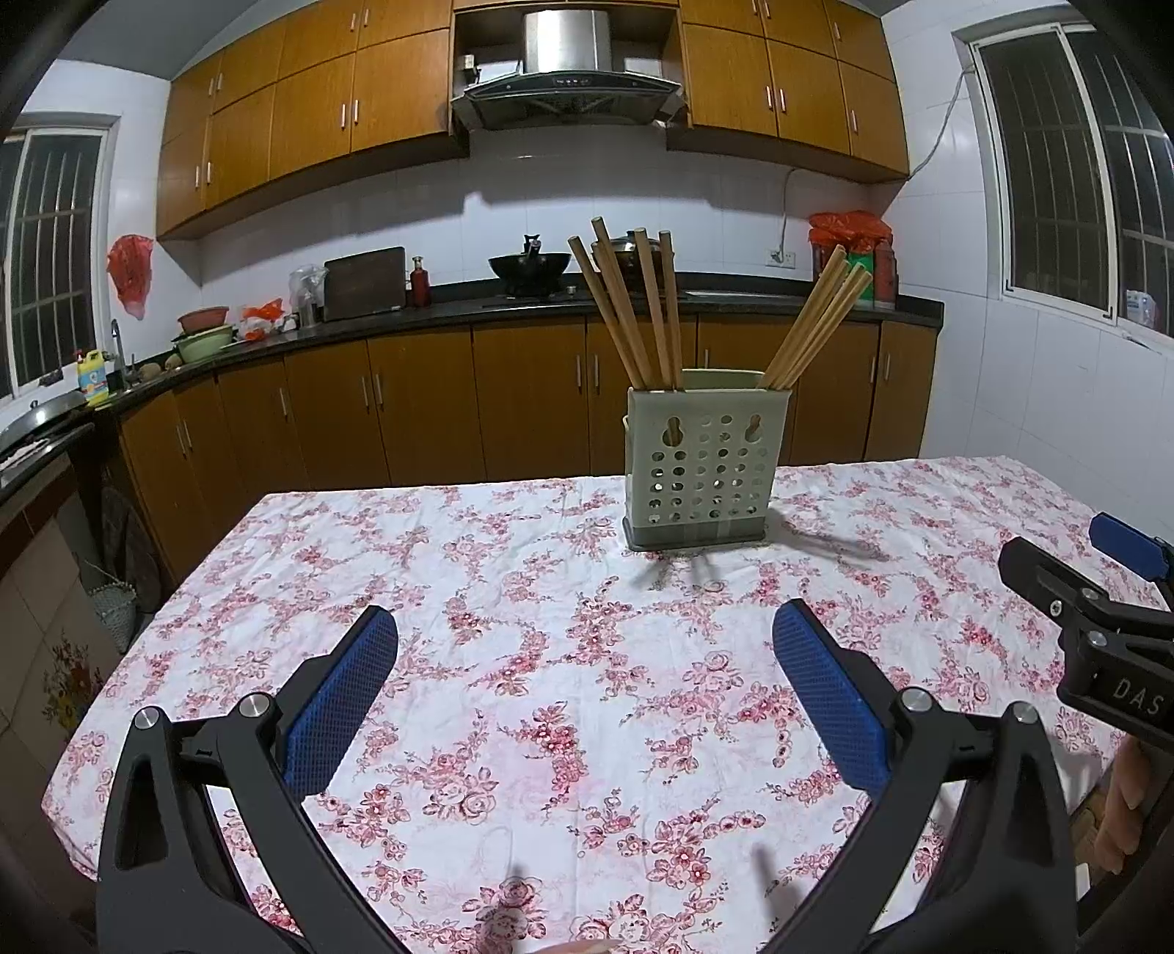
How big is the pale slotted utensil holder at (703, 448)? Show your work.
Real span ≈ 15.7 cm
Edge pixels: (706, 544), (707, 369)
Apparent span = √((707 - 706)² + (544 - 369)²) = 175 px
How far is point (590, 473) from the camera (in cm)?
166.8
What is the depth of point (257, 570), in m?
0.356
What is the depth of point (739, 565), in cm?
36.7
